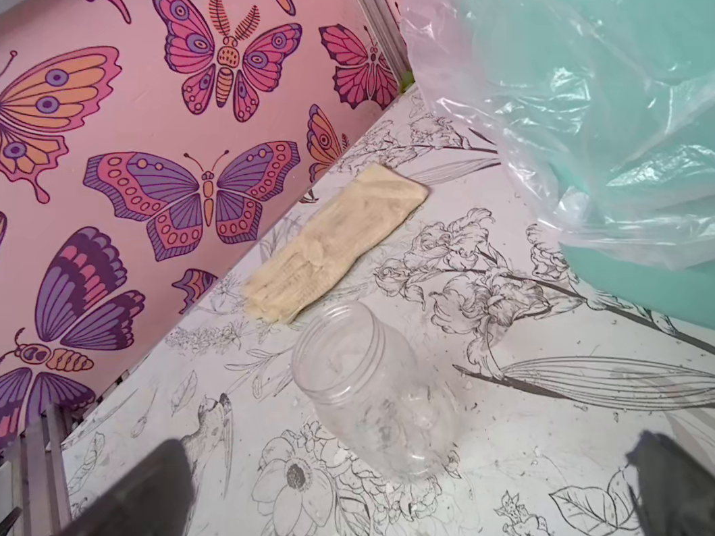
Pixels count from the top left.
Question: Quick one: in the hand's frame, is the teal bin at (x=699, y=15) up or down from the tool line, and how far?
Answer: up 72 mm

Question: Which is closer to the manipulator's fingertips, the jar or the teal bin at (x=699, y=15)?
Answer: teal bin

